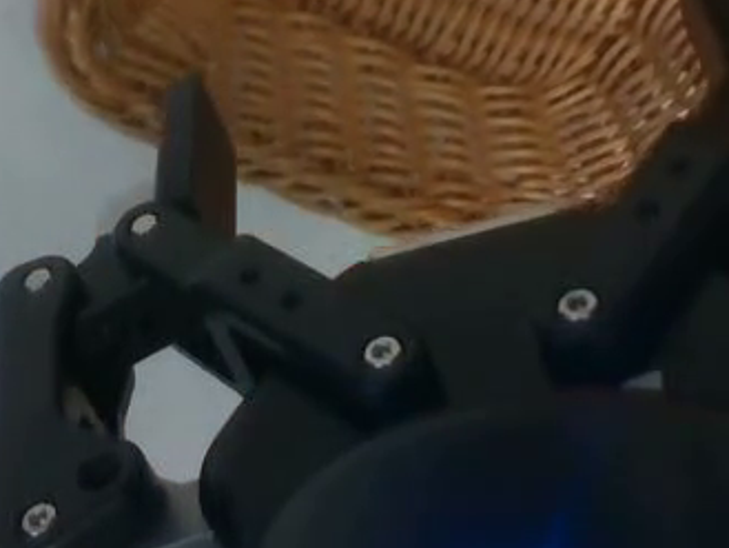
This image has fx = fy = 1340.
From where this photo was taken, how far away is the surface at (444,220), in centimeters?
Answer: 37.9
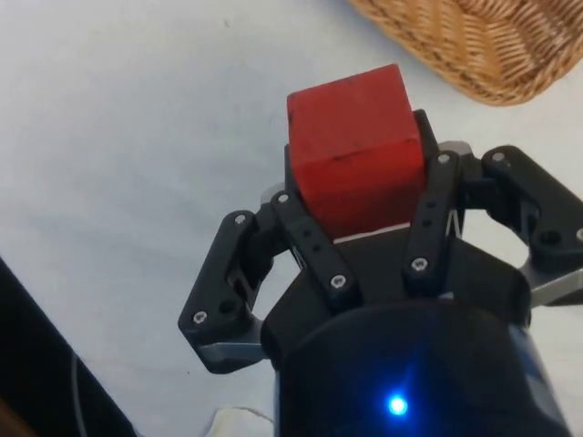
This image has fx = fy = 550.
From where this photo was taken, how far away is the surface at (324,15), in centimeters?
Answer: 39.7
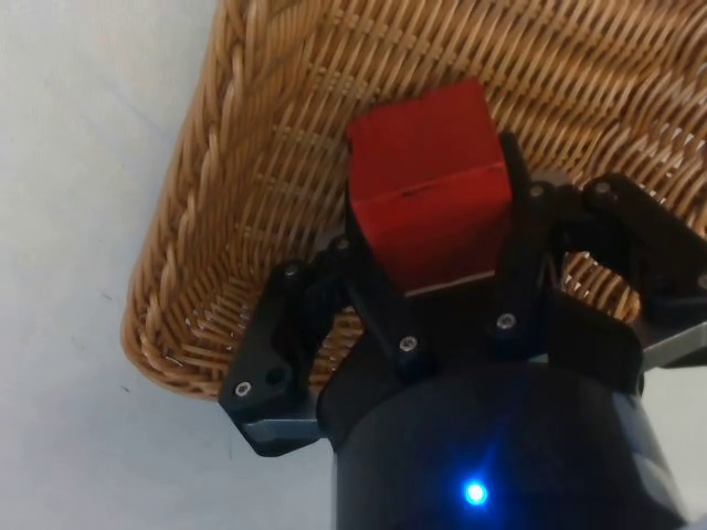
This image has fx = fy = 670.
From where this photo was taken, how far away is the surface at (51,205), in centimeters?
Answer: 28.9
